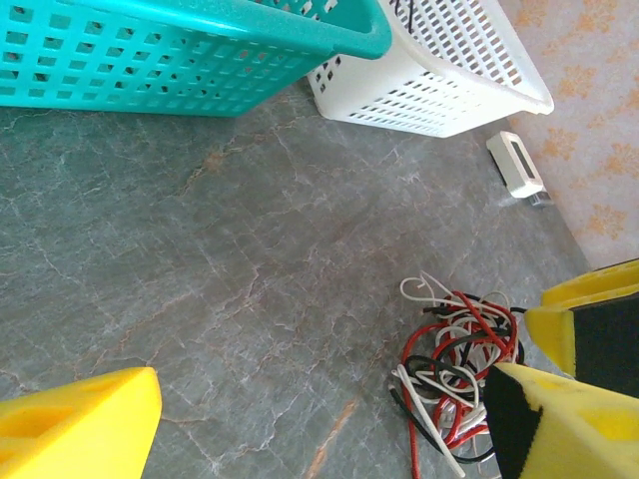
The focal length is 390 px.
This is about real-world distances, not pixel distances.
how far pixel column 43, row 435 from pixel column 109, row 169 Roughly 16.3 centimetres.
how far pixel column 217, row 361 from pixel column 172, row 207 Roughly 8.4 centimetres.
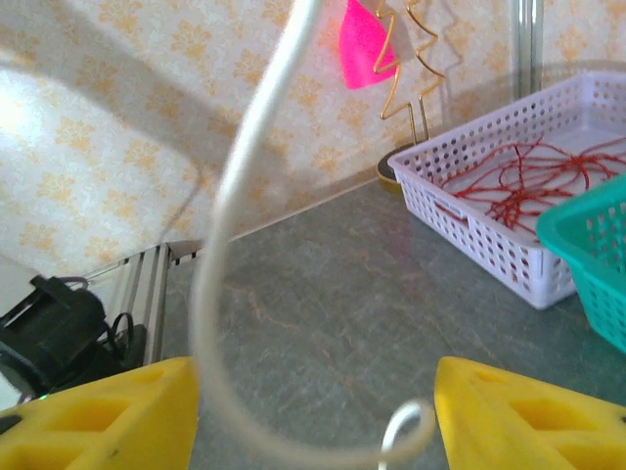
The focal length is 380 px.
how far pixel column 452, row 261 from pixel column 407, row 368 Roughly 14.6 centimetres.
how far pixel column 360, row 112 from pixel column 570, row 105 Roughly 31.8 centimetres.
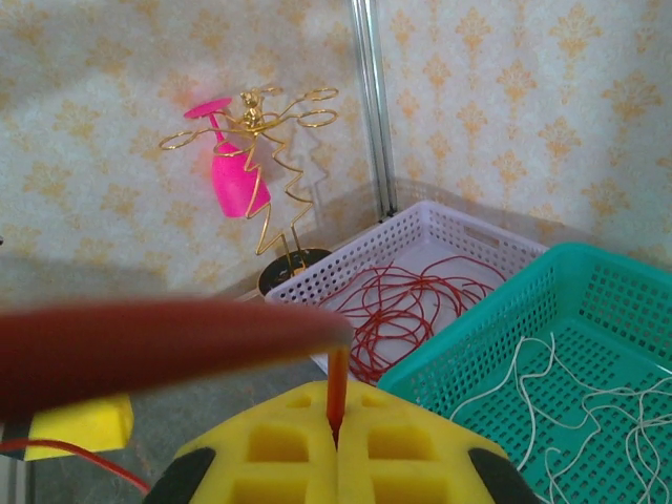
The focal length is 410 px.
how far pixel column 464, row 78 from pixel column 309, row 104 Roughly 26.8 centimetres.
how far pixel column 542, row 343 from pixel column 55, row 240 Roughly 69.3 centimetres.
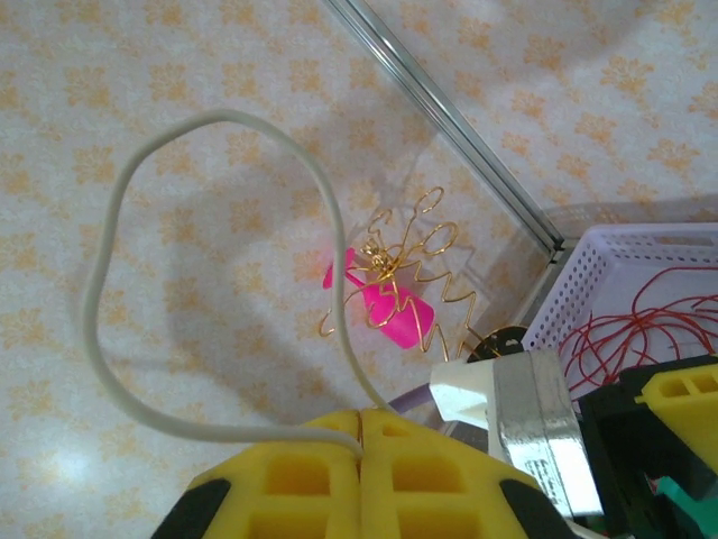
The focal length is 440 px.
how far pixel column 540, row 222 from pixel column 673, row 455 Roughly 68.5 centimetres.
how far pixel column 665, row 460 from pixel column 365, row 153 Roughly 58.5 centimetres.
